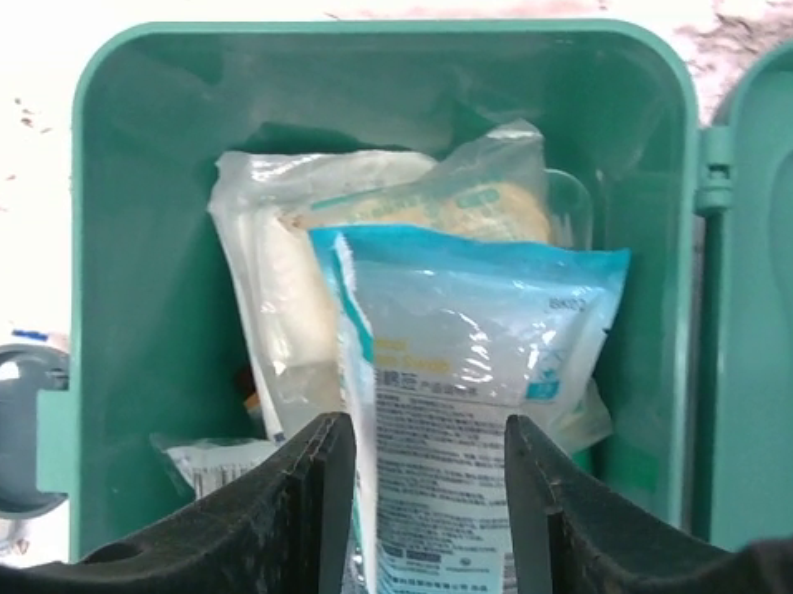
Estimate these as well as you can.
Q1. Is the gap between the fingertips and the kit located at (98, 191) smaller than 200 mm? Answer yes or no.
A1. yes

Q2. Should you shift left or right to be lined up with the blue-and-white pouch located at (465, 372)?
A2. Looks like right.

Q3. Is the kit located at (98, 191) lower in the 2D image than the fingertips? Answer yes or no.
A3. No.

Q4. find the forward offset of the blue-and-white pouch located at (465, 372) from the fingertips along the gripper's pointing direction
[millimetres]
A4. 40 mm from the fingertips.

